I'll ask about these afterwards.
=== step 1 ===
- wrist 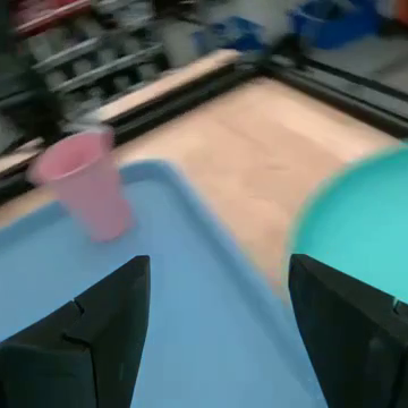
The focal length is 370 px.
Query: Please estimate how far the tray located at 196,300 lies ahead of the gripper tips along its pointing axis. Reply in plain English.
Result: The forward offset of the tray located at 196,300 from the gripper's fingertips along the gripper's pointing direction is 0.181 meters.
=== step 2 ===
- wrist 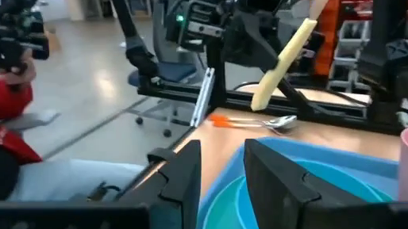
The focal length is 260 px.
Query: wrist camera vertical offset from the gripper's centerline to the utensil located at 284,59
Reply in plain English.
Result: According to the wrist camera, the utensil located at 284,59 sits relative to the claw's center line at 0.009 meters up.
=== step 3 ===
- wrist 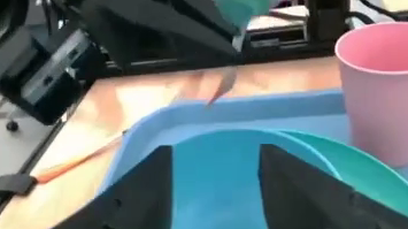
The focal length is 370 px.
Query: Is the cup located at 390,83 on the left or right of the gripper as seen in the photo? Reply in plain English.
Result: Relative to the gripper, the cup located at 390,83 is on the right.
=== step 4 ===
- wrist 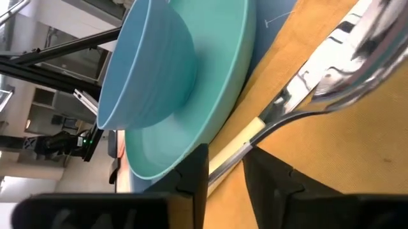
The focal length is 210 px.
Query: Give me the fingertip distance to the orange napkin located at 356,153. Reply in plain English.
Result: Distance from the claw tips to the orange napkin located at 356,153 is estimated at 0.059 meters.
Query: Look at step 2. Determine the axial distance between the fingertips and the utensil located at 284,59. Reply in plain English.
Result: The gripper's remaining advance to be level with the utensil located at 284,59 is 0.157 meters.
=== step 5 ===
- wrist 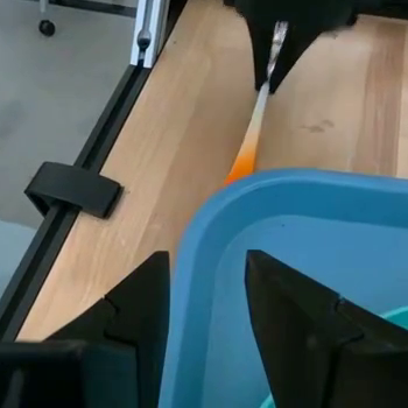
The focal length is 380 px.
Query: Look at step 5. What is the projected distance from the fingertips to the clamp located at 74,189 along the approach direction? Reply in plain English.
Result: The forward distance from the fingertips along the gripper's pointing direction to the clamp located at 74,189 is 0.118 meters.
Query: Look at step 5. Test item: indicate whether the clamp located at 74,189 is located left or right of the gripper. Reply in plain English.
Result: Relative to my fingers, the clamp located at 74,189 is on my left.
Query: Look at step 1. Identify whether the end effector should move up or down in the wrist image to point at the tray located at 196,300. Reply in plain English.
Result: To face the tray located at 196,300 head-on, the arm should shift in its camera frame down.
